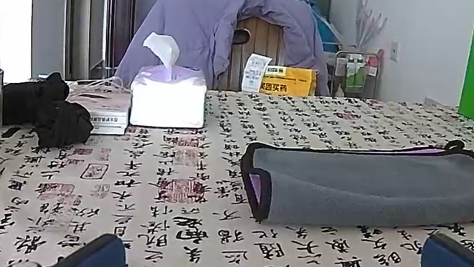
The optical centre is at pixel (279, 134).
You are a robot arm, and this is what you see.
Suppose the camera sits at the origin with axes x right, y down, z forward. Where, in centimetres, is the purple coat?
[-20.1, -28.2, 123.0]
